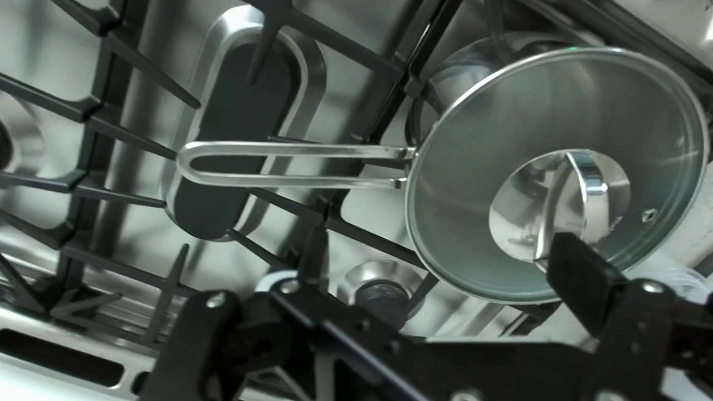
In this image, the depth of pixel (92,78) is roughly 37.8 cm.
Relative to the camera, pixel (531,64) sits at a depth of 20.8 cm.
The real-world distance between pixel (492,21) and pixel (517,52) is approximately 4.0 cm.
